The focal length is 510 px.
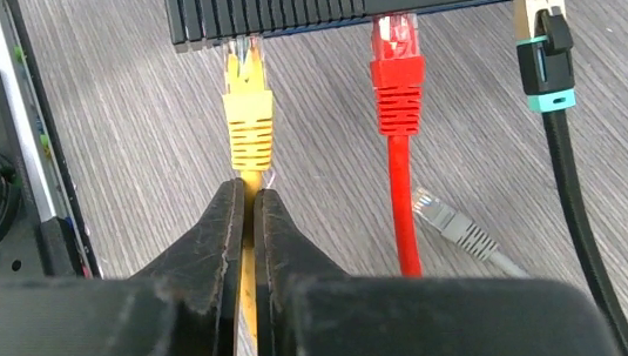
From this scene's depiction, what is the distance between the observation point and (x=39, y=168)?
0.296m

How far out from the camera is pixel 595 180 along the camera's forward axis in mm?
245

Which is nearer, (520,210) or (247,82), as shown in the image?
(247,82)

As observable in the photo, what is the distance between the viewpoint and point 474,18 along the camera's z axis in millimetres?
276

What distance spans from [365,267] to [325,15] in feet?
0.491

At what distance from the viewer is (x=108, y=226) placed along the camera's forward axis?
0.911 feet

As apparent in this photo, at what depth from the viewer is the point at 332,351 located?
33 millimetres

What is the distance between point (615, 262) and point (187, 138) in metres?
0.215

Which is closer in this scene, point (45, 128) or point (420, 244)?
point (420, 244)

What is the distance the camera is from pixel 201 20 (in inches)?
4.85

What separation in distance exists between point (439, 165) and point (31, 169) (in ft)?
0.780

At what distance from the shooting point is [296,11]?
125 millimetres

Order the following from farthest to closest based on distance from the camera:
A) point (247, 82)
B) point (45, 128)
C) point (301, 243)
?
point (45, 128)
point (247, 82)
point (301, 243)

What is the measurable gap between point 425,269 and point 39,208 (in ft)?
0.716

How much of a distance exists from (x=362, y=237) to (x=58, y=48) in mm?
236

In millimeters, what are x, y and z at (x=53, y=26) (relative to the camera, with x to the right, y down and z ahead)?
(-180, -104, 326)

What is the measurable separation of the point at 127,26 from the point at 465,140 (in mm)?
218

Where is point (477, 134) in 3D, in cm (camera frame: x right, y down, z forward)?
(8.0, -2.2, 25.9)

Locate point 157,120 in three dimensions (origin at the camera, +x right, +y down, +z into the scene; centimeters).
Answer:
(-9.2, -3.4, 29.1)

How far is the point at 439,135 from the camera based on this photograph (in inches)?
10.30

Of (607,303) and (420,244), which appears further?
(420,244)

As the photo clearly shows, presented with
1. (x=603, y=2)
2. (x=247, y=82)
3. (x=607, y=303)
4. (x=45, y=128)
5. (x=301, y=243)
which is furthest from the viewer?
(x=45, y=128)

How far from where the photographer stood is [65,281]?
0.034 m
